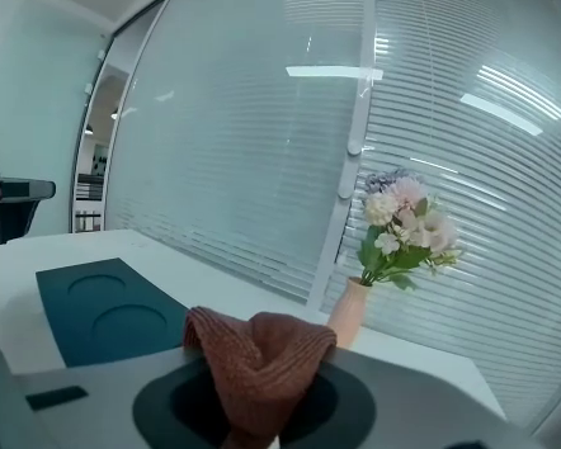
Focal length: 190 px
vase position in the image:
(x=349, y=312)
spatial distance the surface at (x=411, y=90) to the surface at (x=159, y=268):
770 millimeters
